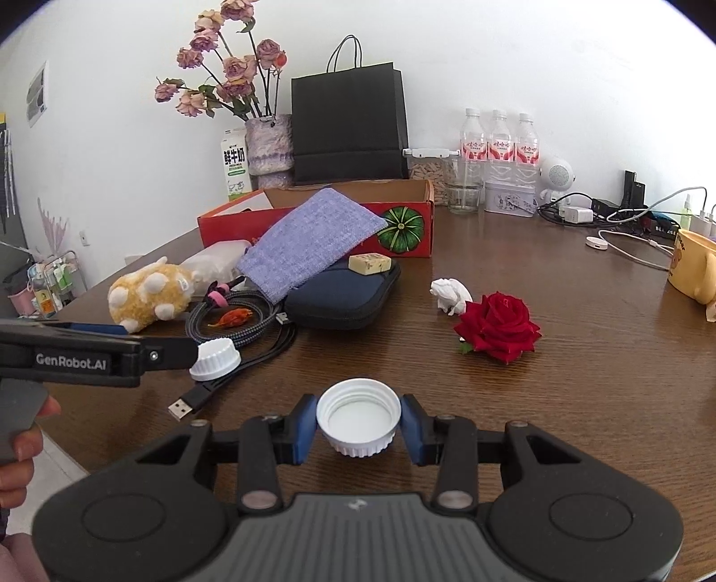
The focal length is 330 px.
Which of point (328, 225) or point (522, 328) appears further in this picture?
point (328, 225)

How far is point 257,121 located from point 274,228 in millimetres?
528

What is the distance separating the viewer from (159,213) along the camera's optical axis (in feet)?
3.455

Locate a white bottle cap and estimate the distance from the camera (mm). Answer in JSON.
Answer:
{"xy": [358, 423], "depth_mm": 141}

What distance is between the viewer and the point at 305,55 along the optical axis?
66.0 cm

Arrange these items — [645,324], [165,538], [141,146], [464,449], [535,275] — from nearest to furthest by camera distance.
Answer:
1. [165,538]
2. [464,449]
3. [645,324]
4. [535,275]
5. [141,146]

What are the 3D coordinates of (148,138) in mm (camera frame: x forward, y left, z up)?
(902, 781, 679)

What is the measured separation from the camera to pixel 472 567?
0.126ft

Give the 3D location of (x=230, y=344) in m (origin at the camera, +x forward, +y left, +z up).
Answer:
(0.234, 0.096, -0.016)

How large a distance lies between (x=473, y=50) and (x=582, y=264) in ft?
1.931

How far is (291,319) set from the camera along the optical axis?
0.255m

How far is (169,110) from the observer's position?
828mm

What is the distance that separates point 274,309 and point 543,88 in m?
0.784

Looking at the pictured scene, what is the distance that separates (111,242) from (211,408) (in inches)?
60.43

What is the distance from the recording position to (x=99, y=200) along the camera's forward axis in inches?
43.98

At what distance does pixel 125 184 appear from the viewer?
1030 mm

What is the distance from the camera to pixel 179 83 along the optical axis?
60.5cm

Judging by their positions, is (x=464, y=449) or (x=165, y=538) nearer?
(x=165, y=538)
